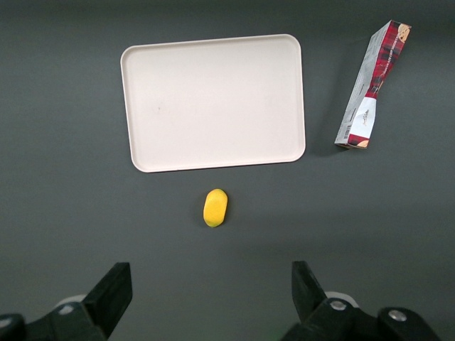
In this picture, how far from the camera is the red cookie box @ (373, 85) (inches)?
21.0 inches
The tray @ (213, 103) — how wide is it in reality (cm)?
37.1 centimetres
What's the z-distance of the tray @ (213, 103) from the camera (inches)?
22.7 inches
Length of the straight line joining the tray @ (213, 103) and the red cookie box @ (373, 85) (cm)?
31.8 centimetres
